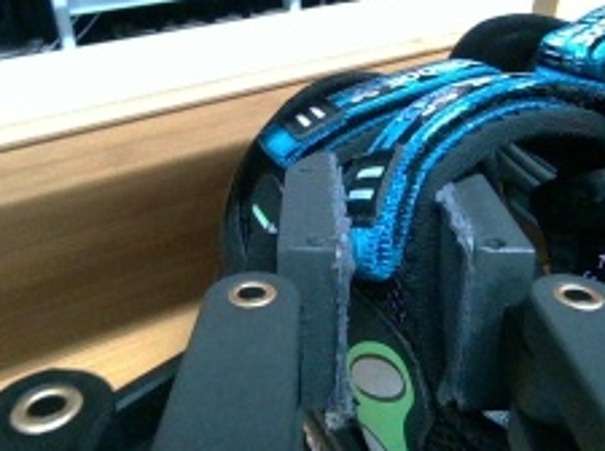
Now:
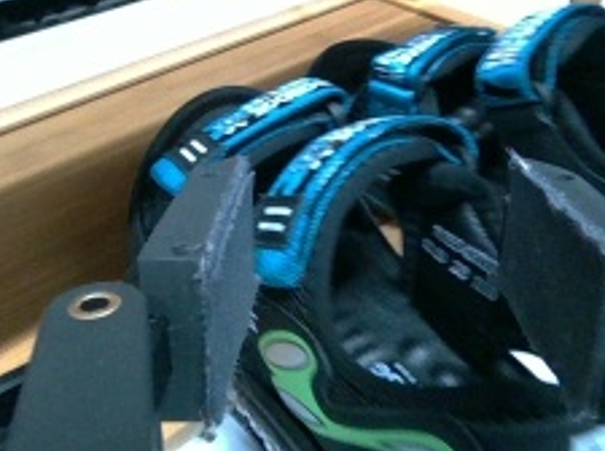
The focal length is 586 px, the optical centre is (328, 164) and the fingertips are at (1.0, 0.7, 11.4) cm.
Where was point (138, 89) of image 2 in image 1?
[246, 101]
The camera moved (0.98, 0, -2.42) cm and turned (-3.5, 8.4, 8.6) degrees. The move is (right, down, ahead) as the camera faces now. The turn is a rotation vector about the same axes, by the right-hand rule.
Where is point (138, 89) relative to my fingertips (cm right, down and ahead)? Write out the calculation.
Match in image 1: (246, 101)
Lens distortion: small
Without the rotation = (246, 101) rotated by (3.5, -8.4, -8.6) degrees = (143, 82)
Shift in y = 82 - 89 = -7 px, too small to triangulate
Depth ≈ 34.1 cm
Right of the camera = (x - centre x) * depth / focal length = (138 - 328) * 34.1 / 586 = -11.1 cm
Down from the camera = (y - centre y) * depth / focal length = (89 - 164) * 34.1 / 586 = -4.4 cm
From the fingertips = (right, down, depth) - fingertips = (-11.1, -4.4, 34.1) - (1.0, 0.7, 11.4) = (-12.1, -5.1, 22.7) cm
Between the fingers? no
